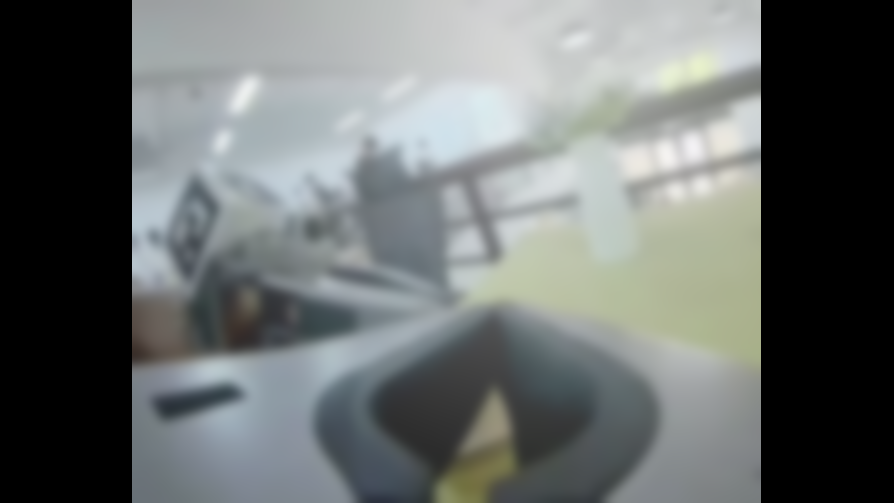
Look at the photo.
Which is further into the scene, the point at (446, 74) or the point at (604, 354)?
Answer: The point at (446, 74)
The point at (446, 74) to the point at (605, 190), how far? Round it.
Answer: 368 cm
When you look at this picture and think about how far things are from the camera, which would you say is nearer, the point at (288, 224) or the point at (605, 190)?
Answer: The point at (288, 224)
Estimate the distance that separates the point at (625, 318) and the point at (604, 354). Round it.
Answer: 34 cm
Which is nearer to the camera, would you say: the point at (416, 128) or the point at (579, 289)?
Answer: The point at (579, 289)
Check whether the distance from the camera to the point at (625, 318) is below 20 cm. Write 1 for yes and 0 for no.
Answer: 0
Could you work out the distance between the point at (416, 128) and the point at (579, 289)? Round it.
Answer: 571 cm
